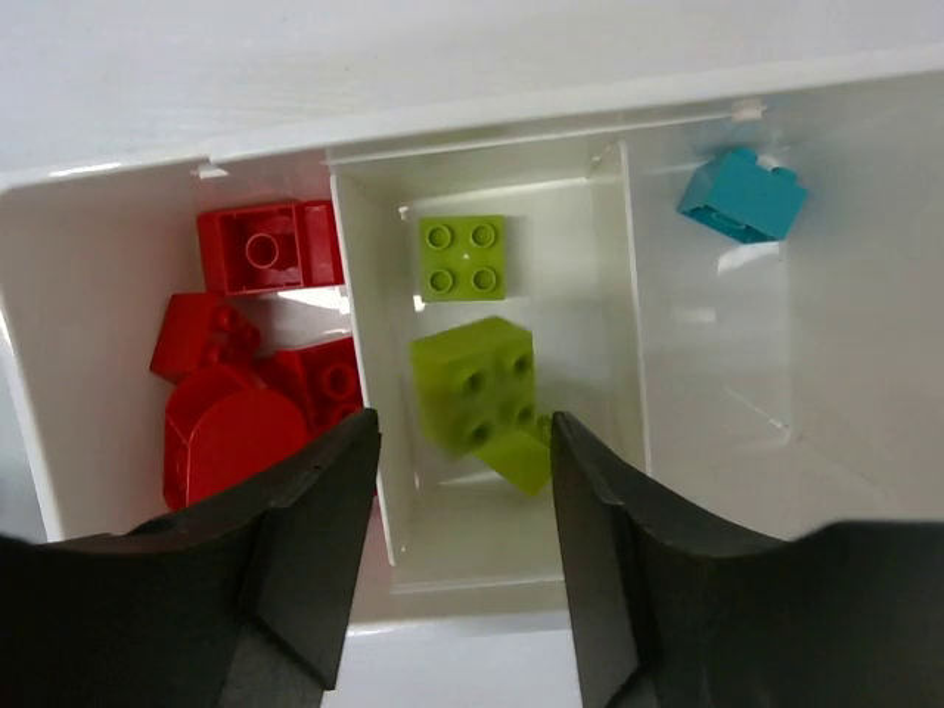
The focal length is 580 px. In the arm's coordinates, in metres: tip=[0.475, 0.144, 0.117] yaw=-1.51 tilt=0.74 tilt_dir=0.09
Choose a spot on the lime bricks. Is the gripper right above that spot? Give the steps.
Lime bricks: at (472, 384)
Where the gripper would land: (474, 384)
Gap right in the picture ≈ -0.001 m
Gap up in the picture ≈ 0.000 m
Picture right, in the arm's axes = (cos(yaw), sin(yaw)) = (cos(-1.51), sin(-1.51)) = (0.061, -0.998)
Picture up, in the arm's axes = (-sin(yaw), cos(yaw)) = (0.998, 0.061)
Move = gap right × picture right + gap up × picture up = -0.001 × (0.061, -0.998) + 0.000 × (0.998, 0.061) = (0.000, 0.001) m
New position = tip + move = (0.475, 0.144) + (0.000, 0.001) = (0.475, 0.145) m
Distance to move = √(0.000² + 0.001²) = 0.001 m
Lined up (within 0.02 m)? 0.001 < 0.02, so yes
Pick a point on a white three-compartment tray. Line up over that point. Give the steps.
White three-compartment tray: at (444, 140)
Where the gripper would land: (474, 384)
Gap right in the picture ≈ -0.006 m
Gap up in the picture ≈ 0.073 m
Picture right, in the arm's axes = (cos(yaw), sin(yaw)) = (cos(-1.51), sin(-1.51)) = (0.061, -0.998)
Picture up, in the arm's axes = (-sin(yaw), cos(yaw)) = (0.998, 0.061)
Move = gap right × picture right + gap up × picture up = -0.006 × (0.061, -0.998) + 0.073 × (0.998, 0.061) = (0.072, 0.010) m
New position = tip + move = (0.475, 0.144) + (0.072, 0.010) = (0.547, 0.154) m
Distance to move = √(0.072² + 0.010²) = 0.073 m
Lined up before the move (within 0.02 m)? 0.073 ≥ 0.02, so no
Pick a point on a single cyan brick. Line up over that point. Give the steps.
Single cyan brick: at (742, 195)
Where the gripper would land: (474, 384)
Gap right in the picture ≈ 0.092 m
Gap up in the picture ≈ 0.066 m
Picture right, in the arm's axes = (cos(yaw), sin(yaw)) = (cos(-1.51), sin(-1.51)) = (0.061, -0.998)
Picture up, in the arm's axes = (-sin(yaw), cos(yaw)) = (0.998, 0.061)
Move = gap right × picture right + gap up × picture up = 0.092 × (0.061, -0.998) + 0.066 × (0.998, 0.061) = (0.071, -0.088) m
New position = tip + move = (0.475, 0.144) + (0.071, -0.088) = (0.546, 0.056) m
Distance to move = √(0.071² + (-0.088)²) = 0.113 m
Lined up before the move (within 0.02 m)? 0.113 ≥ 0.02, so no
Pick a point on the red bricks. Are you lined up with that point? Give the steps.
Red bricks: at (247, 353)
Where the gripper would land: (474, 384)
Gap right in the picture ≈ -0.090 m
Gap up in the picture ≈ 0.008 m
Picture right, in the arm's axes = (cos(yaw), sin(yaw)) = (cos(-1.51), sin(-1.51)) = (0.061, -0.998)
Picture up, in the arm's axes = (-sin(yaw), cos(yaw)) = (0.998, 0.061)
Move = gap right × picture right + gap up × picture up = -0.090 × (0.061, -0.998) + 0.008 × (0.998, 0.061) = (0.002, 0.090) m
New position = tip + move = (0.475, 0.144) + (0.002, 0.090) = (0.477, 0.234) m
Distance to move = √(0.002² + 0.090²) = 0.090 m
Lined up (within 0.02 m)? 0.090 ≥ 0.02, so no
